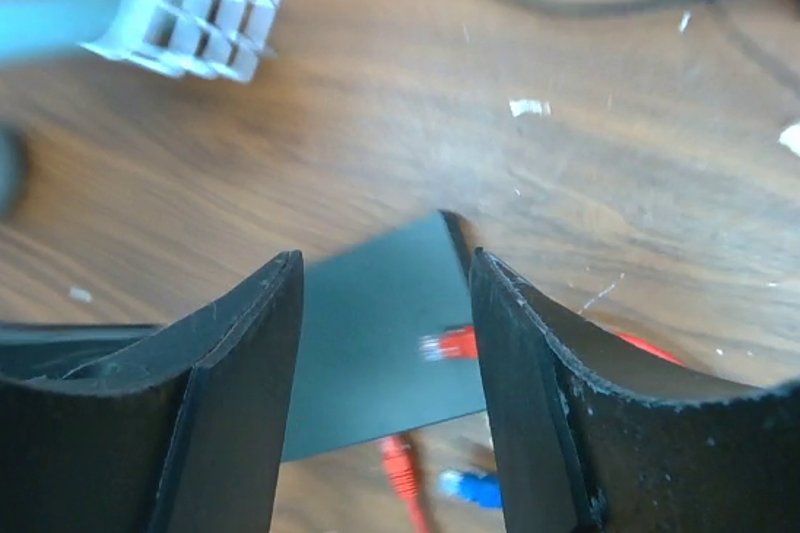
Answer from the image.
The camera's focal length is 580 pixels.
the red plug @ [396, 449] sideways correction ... right: 0.005 m
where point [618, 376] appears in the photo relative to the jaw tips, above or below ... below
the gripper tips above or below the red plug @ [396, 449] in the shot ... above
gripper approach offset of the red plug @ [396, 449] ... 0.008 m
